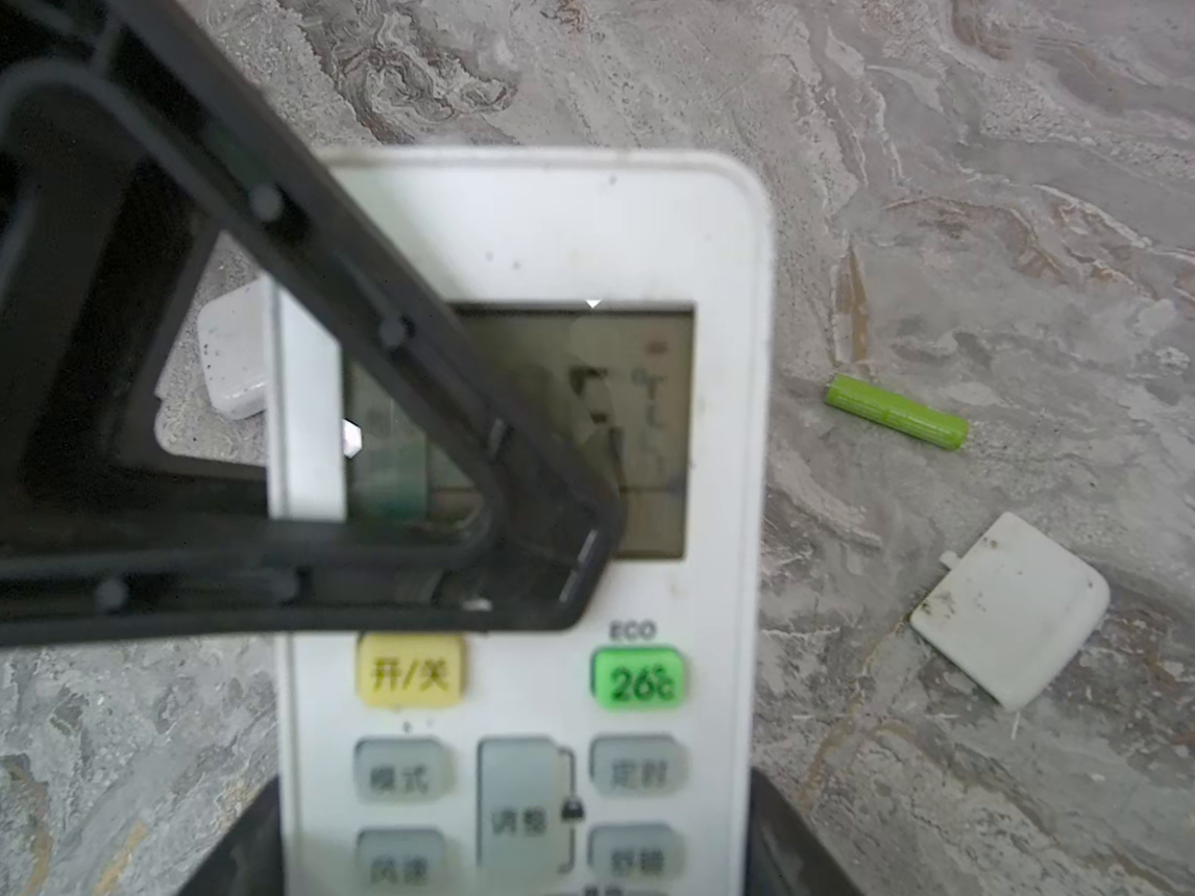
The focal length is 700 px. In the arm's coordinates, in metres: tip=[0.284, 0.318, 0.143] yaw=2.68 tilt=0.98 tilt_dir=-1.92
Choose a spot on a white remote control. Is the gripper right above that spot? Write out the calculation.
White remote control: at (515, 778)
Spot straight below the gripper: (503, 810)
Error right in the image ≈ 0.004 m
Error up in the image ≈ 0.003 m
Image right, in the arm's axes = (cos(yaw), sin(yaw)) = (cos(2.68), sin(2.68)) = (-0.895, 0.445)
Image up, in the arm's axes = (-sin(yaw), cos(yaw)) = (-0.445, -0.895)
Move = error right × image right + error up × image up = 0.004 × (-0.895, 0.445) + 0.003 × (-0.445, -0.895) = (-0.005, -0.001) m
Goal = tip + move = (0.284, 0.318) + (-0.005, -0.001) = (0.279, 0.317) m
Distance to move = √((-0.005)² + (-0.001)²) = 0.005 m
Lined up (within 0.02 m)? 0.005 < 0.02, so yes
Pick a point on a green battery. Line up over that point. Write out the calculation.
Green battery: at (877, 405)
Spot straight below the gripper: (503, 810)
Error right in the image ≈ 0.108 m
Error up in the image ≈ 0.113 m
Image right, in the arm's axes = (cos(yaw), sin(yaw)) = (cos(2.68), sin(2.68)) = (-0.895, 0.445)
Image up, in the arm's axes = (-sin(yaw), cos(yaw)) = (-0.445, -0.895)
Move = error right × image right + error up × image up = 0.108 × (-0.895, 0.445) + 0.113 × (-0.445, -0.895) = (-0.147, -0.053) m
Goal = tip + move = (0.284, 0.318) + (-0.147, -0.053) = (0.137, 0.265) m
Distance to move = √((-0.147)² + (-0.053)²) = 0.156 m
Lined up before moving (within 0.02 m)? 0.156 ≥ 0.02, so no
